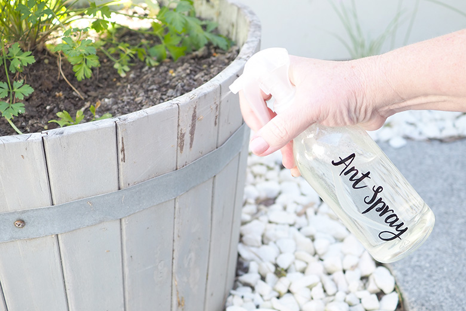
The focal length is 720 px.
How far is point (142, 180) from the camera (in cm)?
61.0
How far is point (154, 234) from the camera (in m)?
0.647
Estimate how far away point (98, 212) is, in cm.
59.3
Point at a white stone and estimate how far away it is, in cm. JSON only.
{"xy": [384, 279], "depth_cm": 88.0}
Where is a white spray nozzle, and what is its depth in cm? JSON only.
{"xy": [266, 81], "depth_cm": 54.6}
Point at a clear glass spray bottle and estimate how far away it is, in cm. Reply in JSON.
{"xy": [345, 168], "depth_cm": 58.7}
